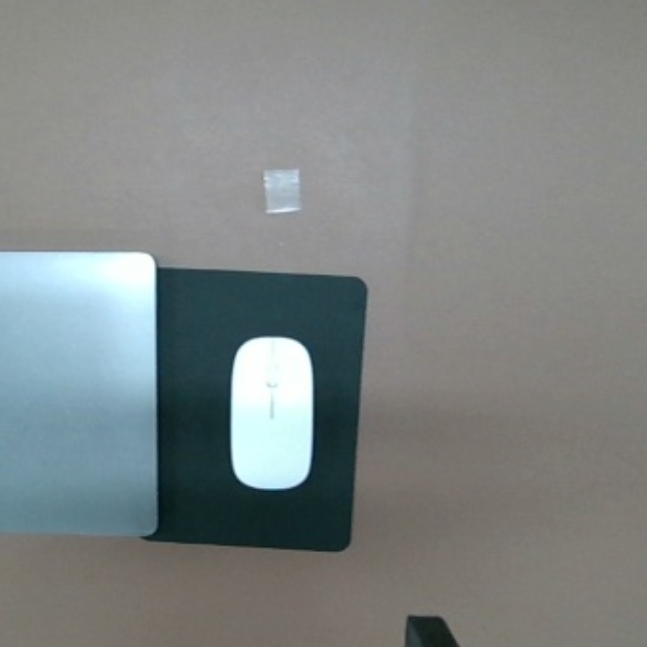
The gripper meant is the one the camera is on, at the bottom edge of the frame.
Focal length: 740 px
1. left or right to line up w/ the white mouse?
right
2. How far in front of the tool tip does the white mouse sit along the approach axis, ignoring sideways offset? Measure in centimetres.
37.7 cm
